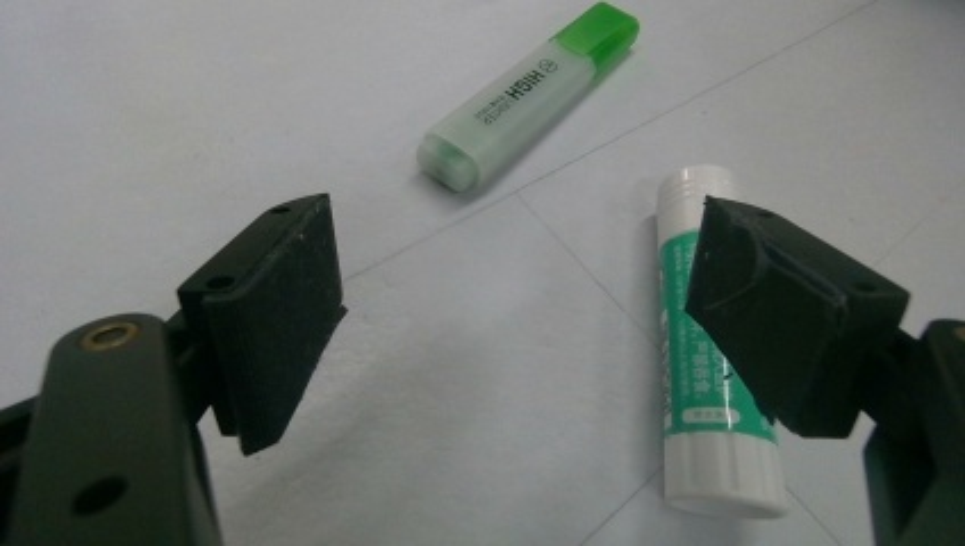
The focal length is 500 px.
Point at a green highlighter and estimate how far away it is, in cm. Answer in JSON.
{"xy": [526, 92], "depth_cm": 17.6}
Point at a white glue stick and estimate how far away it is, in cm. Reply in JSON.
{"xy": [699, 387], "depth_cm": 11.7}
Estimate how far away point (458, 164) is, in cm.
15.8
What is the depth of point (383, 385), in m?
0.131
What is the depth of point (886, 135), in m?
0.207
